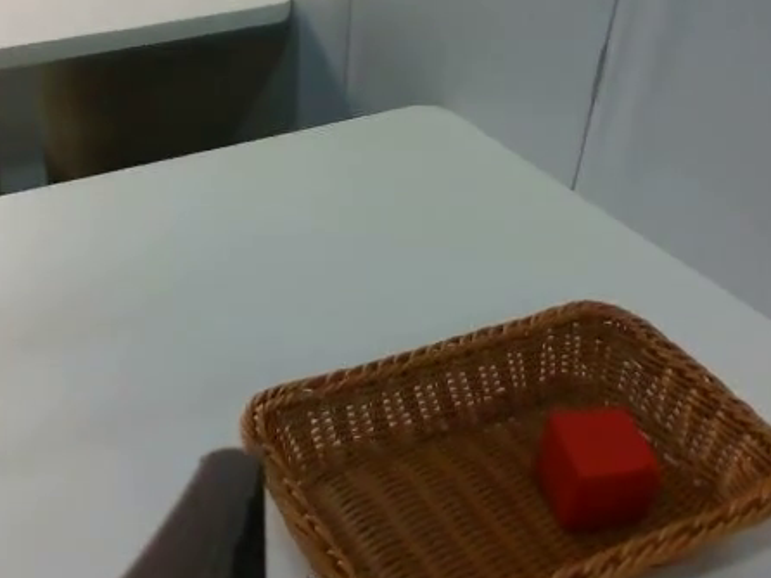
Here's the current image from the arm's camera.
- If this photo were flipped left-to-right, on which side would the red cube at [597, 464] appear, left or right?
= left
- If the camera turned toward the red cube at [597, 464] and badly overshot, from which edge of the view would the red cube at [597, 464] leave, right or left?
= left
